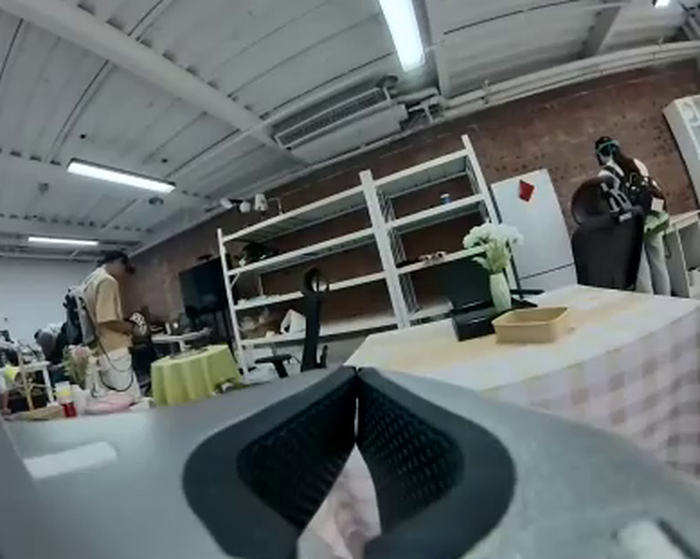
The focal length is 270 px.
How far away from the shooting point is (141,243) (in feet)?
16.454

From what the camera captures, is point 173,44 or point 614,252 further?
point 173,44

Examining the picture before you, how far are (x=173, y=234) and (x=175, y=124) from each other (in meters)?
2.831

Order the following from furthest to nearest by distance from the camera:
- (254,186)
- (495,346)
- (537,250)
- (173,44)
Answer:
(254,186)
(537,250)
(173,44)
(495,346)

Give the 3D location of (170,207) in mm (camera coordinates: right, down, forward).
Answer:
(-3128, -1150, 4130)

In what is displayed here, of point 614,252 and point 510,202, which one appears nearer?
point 614,252

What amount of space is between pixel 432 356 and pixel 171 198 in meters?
4.641

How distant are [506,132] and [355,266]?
7.665 feet

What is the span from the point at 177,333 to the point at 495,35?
5.882 metres

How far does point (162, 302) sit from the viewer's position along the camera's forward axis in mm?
4795

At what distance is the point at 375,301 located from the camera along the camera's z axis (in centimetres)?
315.9

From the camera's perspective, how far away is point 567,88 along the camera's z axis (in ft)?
6.871

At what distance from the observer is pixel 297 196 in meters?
3.496

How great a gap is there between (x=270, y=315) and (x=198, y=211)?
2.456 meters

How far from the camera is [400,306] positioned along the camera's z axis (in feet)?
7.787

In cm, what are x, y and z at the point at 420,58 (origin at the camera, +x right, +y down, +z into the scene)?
(52.4, -164.0, 158.8)

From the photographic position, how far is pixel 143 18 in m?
1.024

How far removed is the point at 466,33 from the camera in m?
1.706

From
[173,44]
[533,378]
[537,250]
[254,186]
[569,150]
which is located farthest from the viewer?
[254,186]

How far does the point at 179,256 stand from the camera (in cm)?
450.8

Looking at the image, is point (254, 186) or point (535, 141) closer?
point (535, 141)

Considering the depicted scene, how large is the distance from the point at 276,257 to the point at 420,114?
228.6 cm

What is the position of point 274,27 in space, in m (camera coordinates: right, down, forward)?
(-0.580, -1.801, 1.441)
